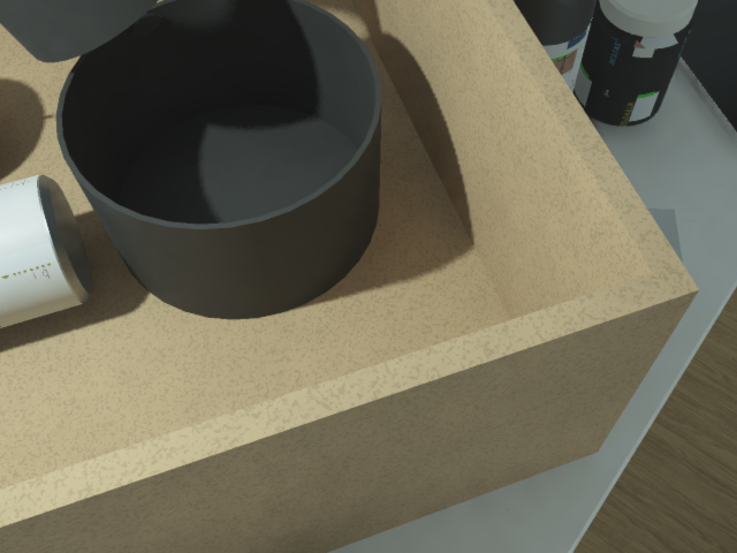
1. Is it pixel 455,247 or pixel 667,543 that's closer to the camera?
Pixel 455,247
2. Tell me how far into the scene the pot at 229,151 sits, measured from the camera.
About 53.8cm
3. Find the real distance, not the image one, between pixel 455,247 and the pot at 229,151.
About 16.0cm
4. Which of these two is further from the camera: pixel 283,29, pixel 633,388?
Pixel 283,29
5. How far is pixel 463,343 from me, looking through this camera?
About 28.1cm
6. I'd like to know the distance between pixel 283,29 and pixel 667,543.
About 103.0cm
